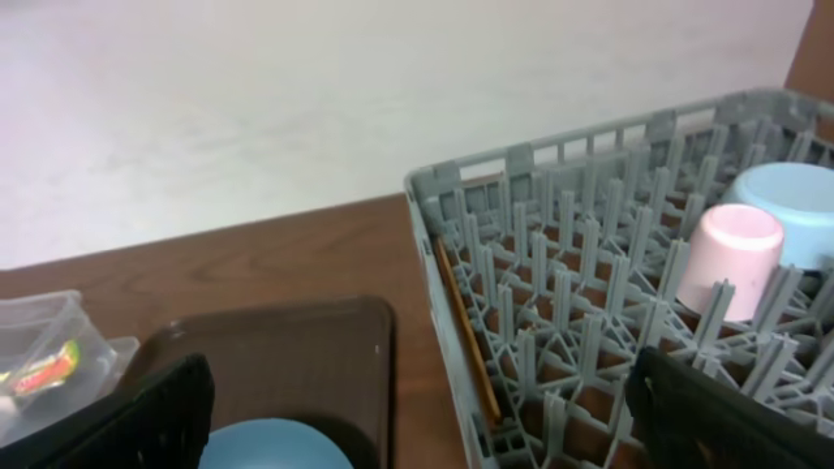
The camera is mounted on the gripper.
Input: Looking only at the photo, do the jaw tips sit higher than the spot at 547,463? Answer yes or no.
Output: yes
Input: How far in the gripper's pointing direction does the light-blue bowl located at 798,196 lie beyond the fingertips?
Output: 281 mm
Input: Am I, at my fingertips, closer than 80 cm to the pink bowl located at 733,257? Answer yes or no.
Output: yes
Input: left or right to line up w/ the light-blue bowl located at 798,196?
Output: right
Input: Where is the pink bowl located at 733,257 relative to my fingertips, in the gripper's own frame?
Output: 256 mm right, 87 mm down and 228 mm forward
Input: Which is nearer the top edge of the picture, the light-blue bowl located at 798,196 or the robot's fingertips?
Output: the light-blue bowl located at 798,196
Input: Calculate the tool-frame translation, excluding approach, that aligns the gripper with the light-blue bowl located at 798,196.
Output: 338 mm right and 53 mm down
